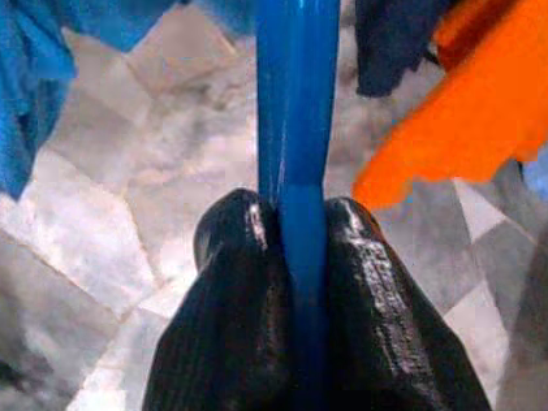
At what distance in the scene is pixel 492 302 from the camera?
0.912 meters

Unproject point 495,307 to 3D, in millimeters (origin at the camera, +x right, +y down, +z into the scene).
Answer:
(371, 172, 908)

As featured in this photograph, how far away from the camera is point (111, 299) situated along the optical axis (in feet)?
2.464

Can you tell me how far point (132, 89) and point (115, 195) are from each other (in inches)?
8.05

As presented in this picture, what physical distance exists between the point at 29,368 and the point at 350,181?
585mm

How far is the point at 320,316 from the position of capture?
0.233 feet

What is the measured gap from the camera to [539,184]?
1.036 m

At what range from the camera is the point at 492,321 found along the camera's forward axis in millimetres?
897

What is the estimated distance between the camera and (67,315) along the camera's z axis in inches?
28.59

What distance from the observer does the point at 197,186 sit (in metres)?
0.857

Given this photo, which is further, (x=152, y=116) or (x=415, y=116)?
(x=152, y=116)

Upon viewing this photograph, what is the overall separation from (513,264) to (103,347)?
2.313ft

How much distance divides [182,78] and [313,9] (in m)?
0.900

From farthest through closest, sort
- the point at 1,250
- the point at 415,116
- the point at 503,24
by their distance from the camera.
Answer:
the point at 1,250, the point at 415,116, the point at 503,24

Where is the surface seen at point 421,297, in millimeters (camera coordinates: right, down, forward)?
(19, 12, 71)

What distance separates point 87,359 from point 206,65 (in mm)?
547

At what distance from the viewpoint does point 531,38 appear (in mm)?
493

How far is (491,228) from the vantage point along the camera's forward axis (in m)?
0.975

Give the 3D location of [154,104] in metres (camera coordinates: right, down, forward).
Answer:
(-0.208, -0.174, 0.897)

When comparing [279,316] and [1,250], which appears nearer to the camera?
[279,316]

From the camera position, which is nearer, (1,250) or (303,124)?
(303,124)

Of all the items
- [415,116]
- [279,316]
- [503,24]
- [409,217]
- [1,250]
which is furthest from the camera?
[409,217]

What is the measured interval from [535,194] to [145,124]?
0.747 m
